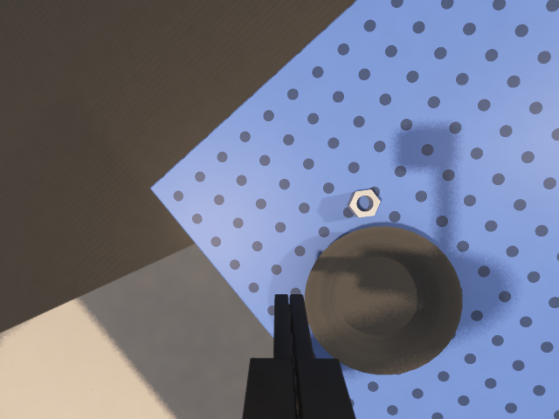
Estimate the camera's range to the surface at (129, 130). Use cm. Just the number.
116.3
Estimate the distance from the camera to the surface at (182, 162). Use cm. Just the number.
24.2
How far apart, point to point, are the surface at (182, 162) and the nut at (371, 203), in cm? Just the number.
20.6
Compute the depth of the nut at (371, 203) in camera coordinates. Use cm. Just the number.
22.0
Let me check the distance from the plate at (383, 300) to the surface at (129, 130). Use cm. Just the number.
139.6
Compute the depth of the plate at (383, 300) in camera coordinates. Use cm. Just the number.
22.9
